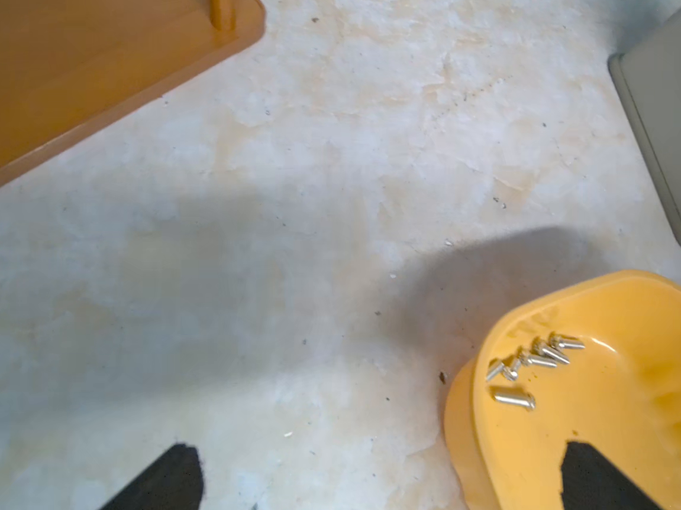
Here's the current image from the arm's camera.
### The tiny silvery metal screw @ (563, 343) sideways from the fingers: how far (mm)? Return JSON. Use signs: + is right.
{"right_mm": 108}

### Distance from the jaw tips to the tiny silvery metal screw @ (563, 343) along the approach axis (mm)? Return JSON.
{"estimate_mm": 136}

